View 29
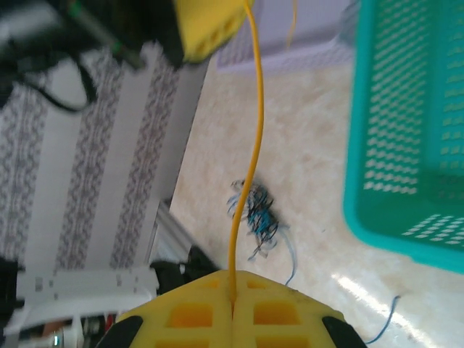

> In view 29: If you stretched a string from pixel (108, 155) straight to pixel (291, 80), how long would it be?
0.465 metres
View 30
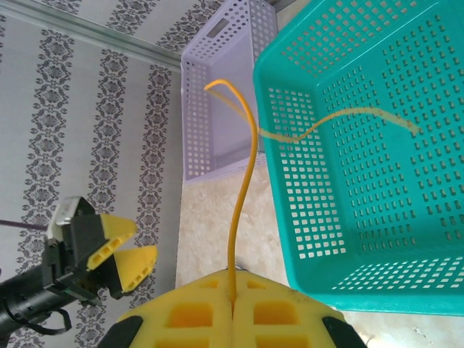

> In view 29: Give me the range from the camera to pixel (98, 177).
0.693 metres
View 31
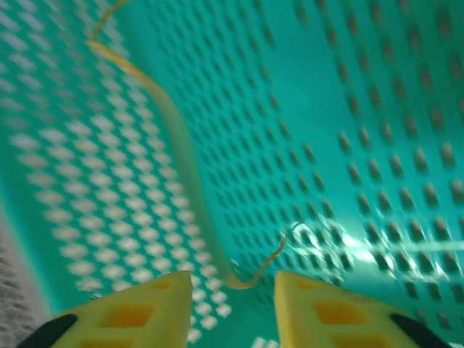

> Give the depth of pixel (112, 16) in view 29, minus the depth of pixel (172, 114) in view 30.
-0.736 metres
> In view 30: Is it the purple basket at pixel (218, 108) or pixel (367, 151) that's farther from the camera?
the purple basket at pixel (218, 108)
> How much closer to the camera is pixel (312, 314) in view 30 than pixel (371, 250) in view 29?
0.284 metres
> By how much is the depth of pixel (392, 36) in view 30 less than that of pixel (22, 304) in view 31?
0.252 metres
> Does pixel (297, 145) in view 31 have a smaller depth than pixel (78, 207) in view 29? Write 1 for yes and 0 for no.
1
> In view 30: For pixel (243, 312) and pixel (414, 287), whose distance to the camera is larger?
pixel (414, 287)
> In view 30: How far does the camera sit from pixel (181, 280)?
0.783 metres
